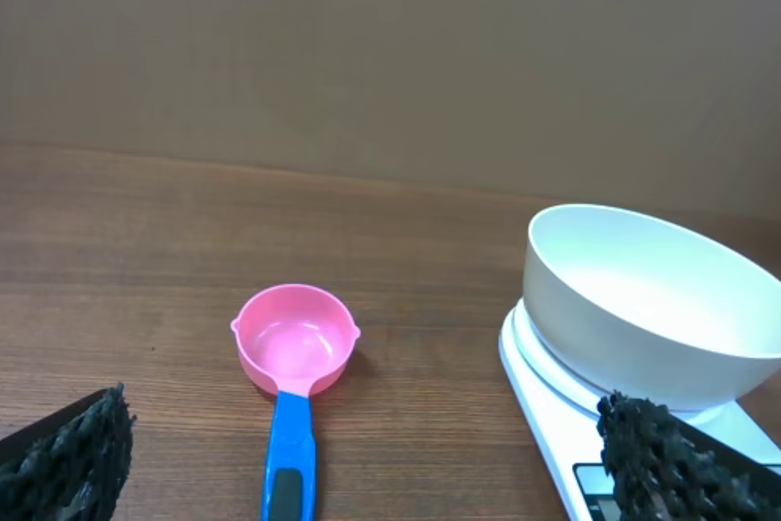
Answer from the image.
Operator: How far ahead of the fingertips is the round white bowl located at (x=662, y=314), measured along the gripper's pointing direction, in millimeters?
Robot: ~245 mm
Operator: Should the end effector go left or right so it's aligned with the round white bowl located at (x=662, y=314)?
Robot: right
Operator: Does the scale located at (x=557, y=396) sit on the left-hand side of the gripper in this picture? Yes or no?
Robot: no
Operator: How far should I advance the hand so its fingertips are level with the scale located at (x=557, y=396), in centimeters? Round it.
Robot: ~17 cm
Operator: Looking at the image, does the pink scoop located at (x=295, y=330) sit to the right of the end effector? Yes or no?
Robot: no
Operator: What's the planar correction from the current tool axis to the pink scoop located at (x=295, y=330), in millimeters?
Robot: left 60 mm, then down 143 mm
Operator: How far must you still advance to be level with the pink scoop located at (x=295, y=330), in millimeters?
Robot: ~224 mm
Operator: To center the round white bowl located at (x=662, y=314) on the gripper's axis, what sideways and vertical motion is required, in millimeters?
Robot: right 211 mm, then down 145 mm
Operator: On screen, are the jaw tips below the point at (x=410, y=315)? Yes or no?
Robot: yes
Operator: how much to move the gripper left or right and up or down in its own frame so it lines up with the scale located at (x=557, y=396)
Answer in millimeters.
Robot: right 109 mm, then down 152 mm
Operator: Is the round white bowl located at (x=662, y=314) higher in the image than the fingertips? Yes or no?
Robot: yes
